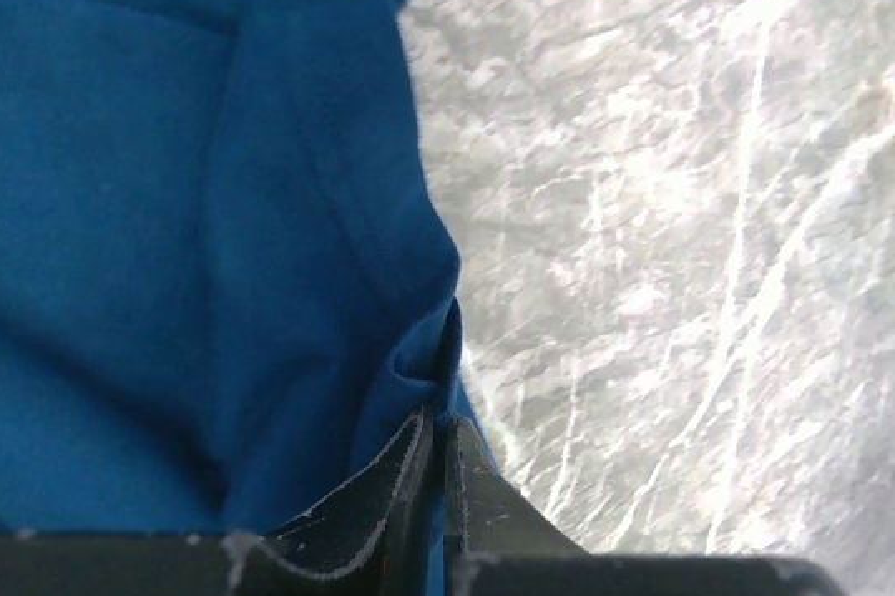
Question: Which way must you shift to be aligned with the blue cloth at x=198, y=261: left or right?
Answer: Left

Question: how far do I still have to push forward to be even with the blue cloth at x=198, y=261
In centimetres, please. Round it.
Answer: 4 centimetres

